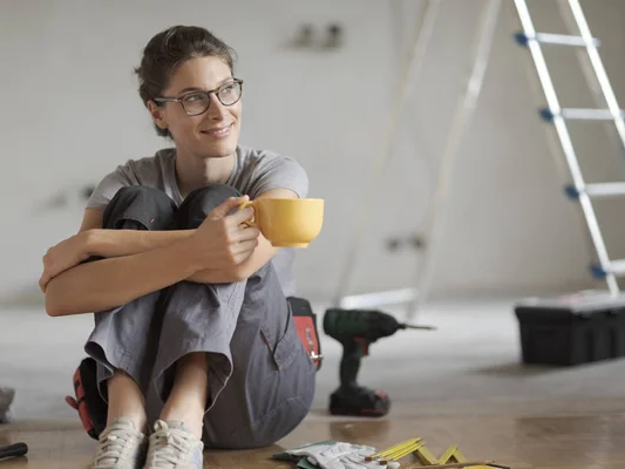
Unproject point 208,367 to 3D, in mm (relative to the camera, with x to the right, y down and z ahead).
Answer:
(-191, 243, 1755)

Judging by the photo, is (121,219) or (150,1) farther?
(150,1)

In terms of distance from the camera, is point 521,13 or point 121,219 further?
point 521,13

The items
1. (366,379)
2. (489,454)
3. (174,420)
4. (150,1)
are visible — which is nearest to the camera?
(174,420)

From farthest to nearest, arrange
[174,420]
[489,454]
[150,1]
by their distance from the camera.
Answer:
[150,1] → [489,454] → [174,420]

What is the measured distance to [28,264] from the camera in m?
5.78

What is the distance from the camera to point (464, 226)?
20.4 feet

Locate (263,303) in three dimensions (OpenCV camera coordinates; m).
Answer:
(-0.09, 0.13, 1.79)

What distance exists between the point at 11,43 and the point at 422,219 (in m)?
2.75

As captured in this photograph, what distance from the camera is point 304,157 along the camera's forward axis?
6.03 meters

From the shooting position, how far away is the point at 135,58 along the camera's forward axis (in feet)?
19.1

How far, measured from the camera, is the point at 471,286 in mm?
6222

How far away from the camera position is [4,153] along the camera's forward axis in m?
5.77

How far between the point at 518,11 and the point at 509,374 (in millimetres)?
1388

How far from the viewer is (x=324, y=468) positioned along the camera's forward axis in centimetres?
177

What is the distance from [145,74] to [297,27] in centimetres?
412

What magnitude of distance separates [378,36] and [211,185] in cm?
449

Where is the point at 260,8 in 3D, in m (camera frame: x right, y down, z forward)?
(-0.32, -1.40, 5.94)

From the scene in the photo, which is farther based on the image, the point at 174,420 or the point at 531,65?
the point at 531,65

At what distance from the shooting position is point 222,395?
6.11ft

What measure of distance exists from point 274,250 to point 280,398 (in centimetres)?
32

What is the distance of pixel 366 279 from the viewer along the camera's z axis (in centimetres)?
607

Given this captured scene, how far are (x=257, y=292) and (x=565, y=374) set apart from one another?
1.74m
